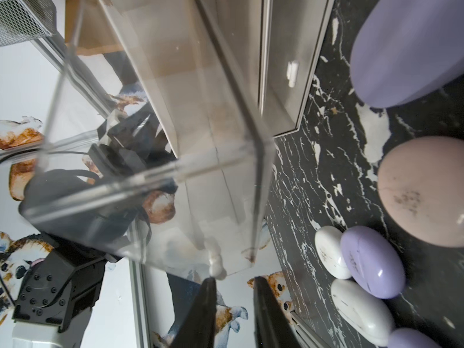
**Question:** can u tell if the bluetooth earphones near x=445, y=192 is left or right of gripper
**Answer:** Right!

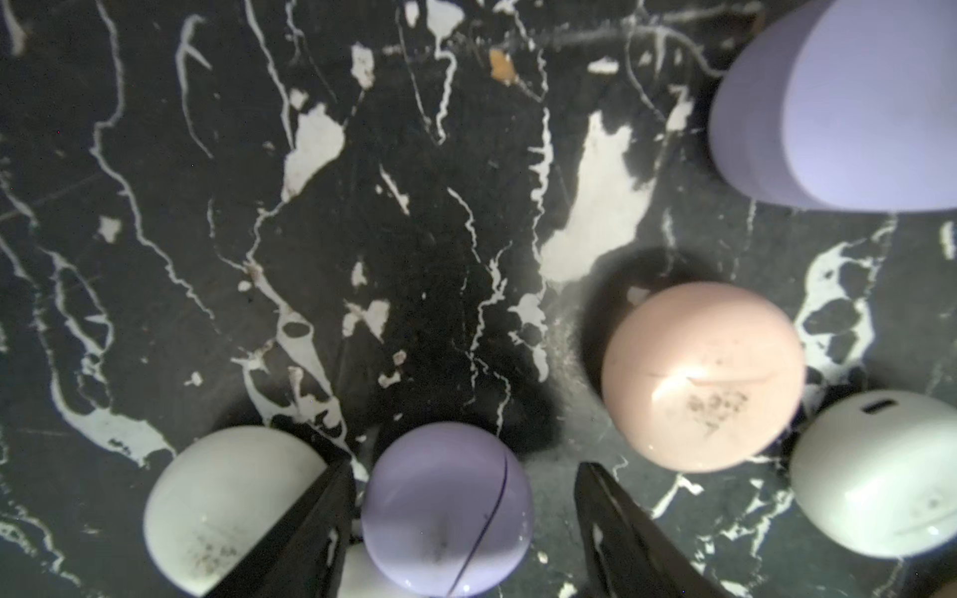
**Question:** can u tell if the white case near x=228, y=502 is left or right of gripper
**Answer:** Left!

